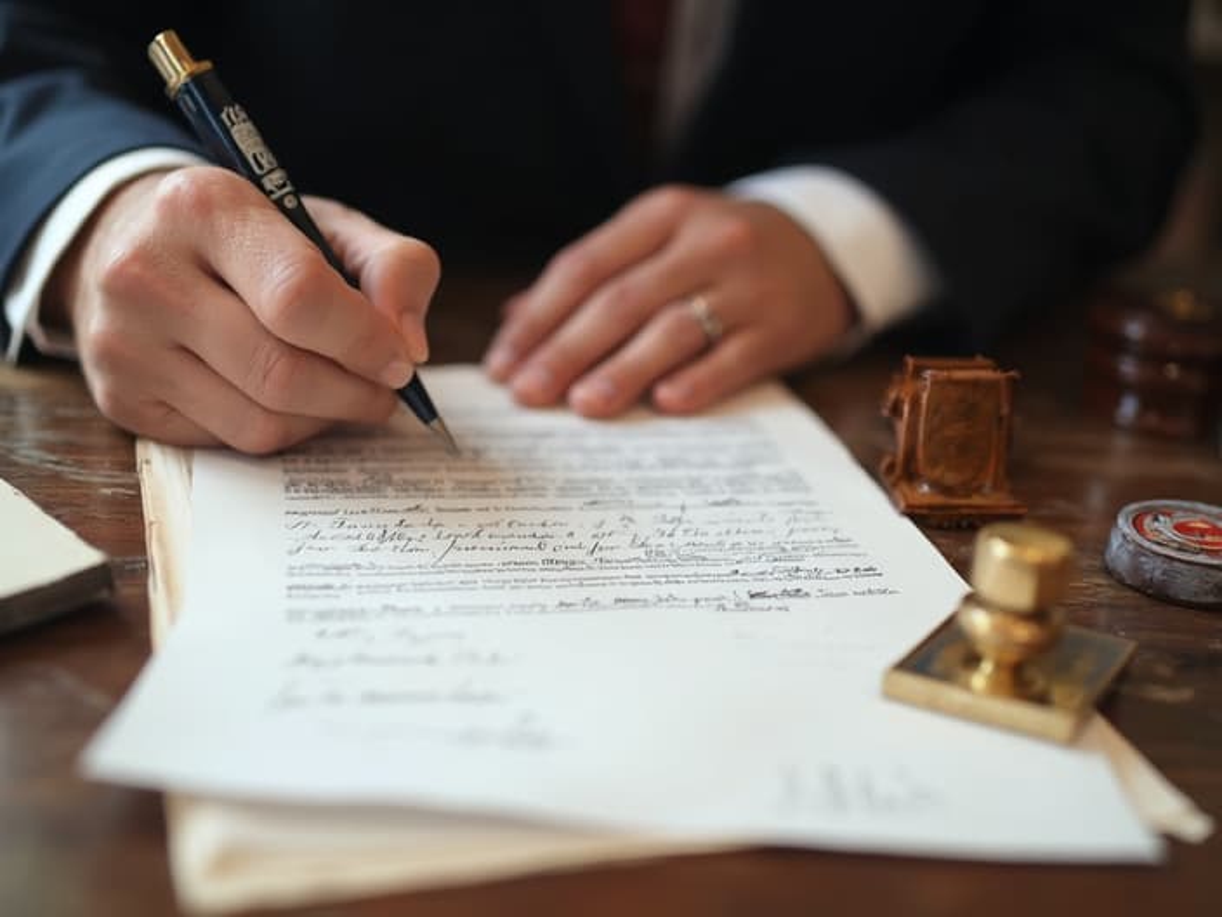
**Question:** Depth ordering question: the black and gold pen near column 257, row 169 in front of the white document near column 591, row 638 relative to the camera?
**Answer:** No

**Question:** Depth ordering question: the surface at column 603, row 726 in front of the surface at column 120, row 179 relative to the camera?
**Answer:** Yes

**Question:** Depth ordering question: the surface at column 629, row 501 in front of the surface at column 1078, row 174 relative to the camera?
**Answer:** Yes

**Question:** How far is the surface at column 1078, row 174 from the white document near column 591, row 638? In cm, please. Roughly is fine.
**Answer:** 36 cm

